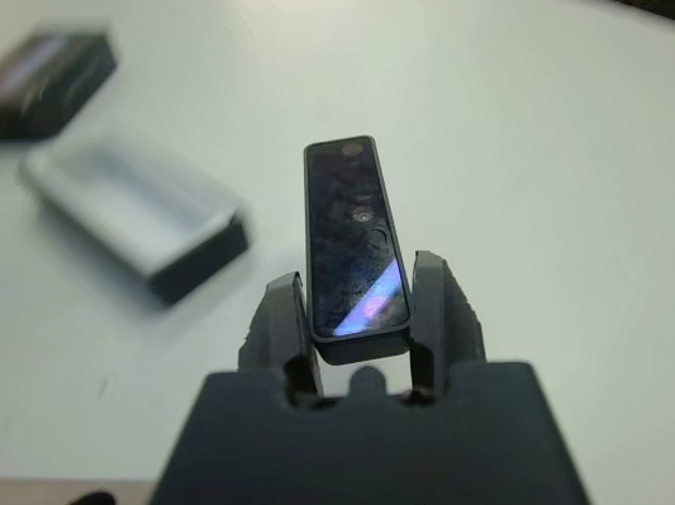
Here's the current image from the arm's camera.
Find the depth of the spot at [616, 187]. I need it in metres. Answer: 0.210 m or so.
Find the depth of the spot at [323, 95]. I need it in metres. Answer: 0.276 m or so.
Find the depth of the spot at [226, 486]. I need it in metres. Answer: 0.047 m or so.
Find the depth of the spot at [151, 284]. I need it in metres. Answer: 0.149 m or so.
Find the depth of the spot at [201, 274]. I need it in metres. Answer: 0.163 m or so.
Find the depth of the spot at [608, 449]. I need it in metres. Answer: 0.114 m or so.
